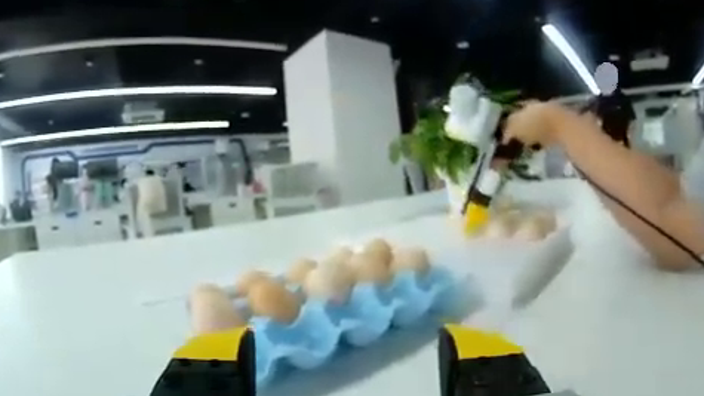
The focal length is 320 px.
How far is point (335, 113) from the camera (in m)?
3.483
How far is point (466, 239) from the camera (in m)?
0.417
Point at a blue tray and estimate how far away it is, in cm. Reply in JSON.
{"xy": [408, 289], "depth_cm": 27.2}
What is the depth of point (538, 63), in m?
4.145
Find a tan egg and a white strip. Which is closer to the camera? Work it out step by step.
Tan egg: pixel (408, 260), depth ≈ 31.7 cm
White strip: pixel (200, 123), depth ≈ 459.9 cm
Comparison: 31.7 < 459.9
Closer: tan egg
